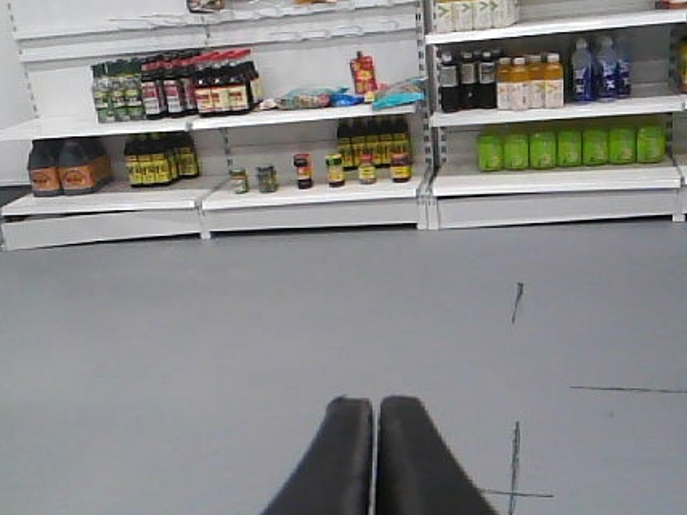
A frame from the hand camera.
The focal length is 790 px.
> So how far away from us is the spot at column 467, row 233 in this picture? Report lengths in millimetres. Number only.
2884
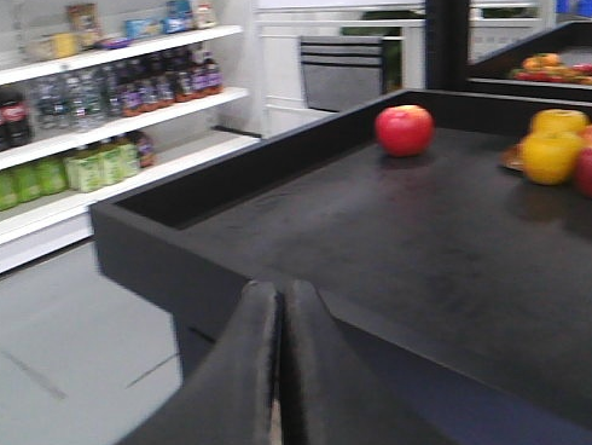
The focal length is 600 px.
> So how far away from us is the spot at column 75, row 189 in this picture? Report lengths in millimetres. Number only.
2564
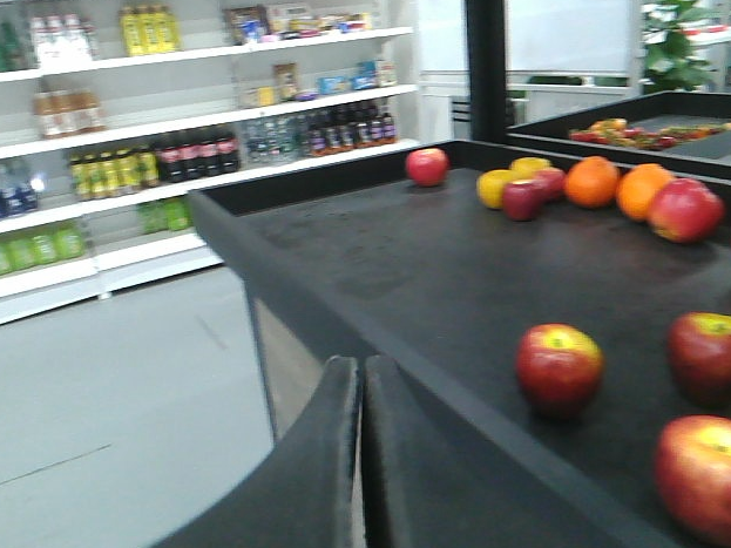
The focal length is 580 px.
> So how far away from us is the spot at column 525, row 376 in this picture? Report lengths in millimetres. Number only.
516
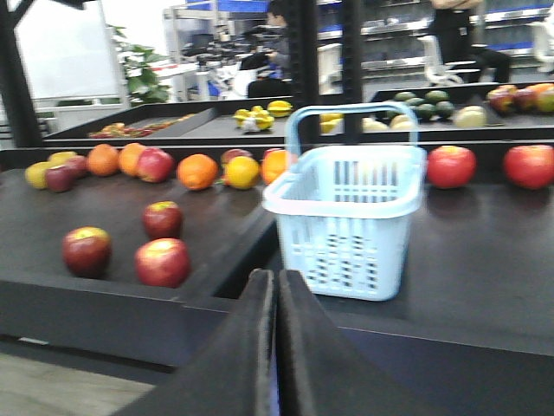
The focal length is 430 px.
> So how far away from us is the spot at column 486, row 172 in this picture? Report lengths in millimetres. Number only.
980
